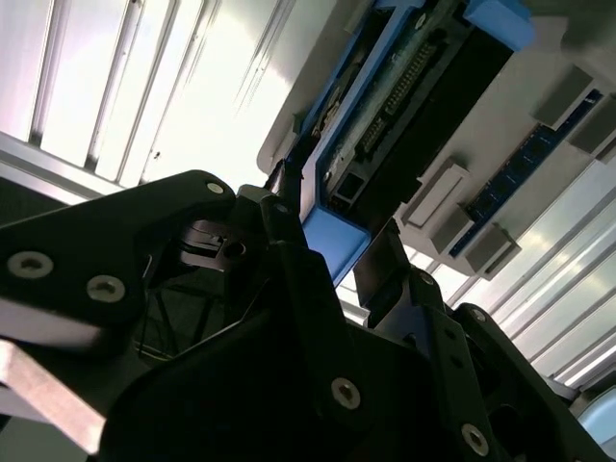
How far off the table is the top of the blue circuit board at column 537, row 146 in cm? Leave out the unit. 3.2
